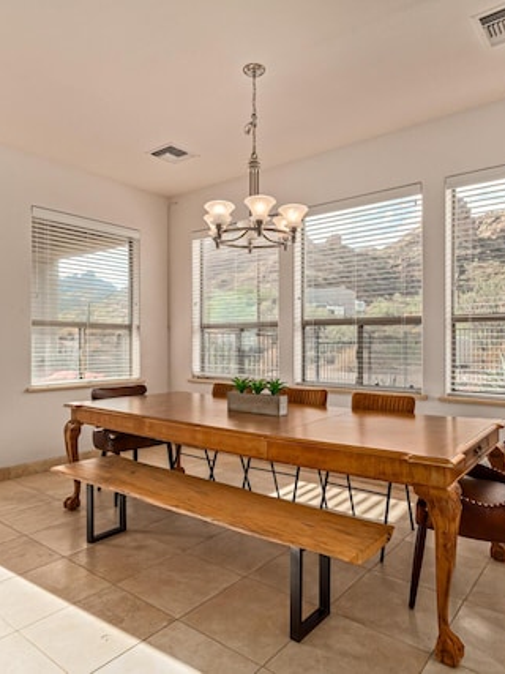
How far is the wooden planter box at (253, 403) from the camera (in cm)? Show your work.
Opposite edges: (226, 401), (287, 406)
True size ≈ 36.7 cm
Apparent size = √((287 - 226)² + (406 - 401)²) = 61 px
Focal length ≈ 470 px
Depth = focal length × true size / apparent size = 470 × 36.7 / 61 = 282.8 cm
